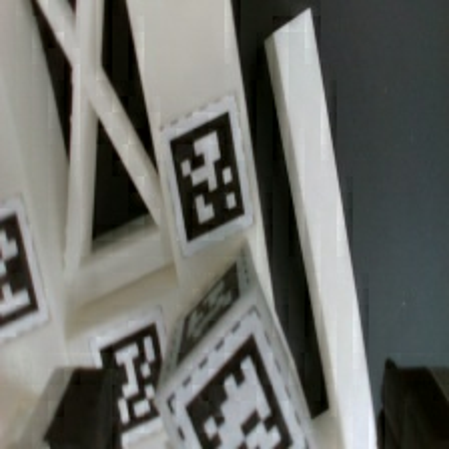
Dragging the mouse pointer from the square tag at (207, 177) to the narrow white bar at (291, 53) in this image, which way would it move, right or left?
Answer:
right
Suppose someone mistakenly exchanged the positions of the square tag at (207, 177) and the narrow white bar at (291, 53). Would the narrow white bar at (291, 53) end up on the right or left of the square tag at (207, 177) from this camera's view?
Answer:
left
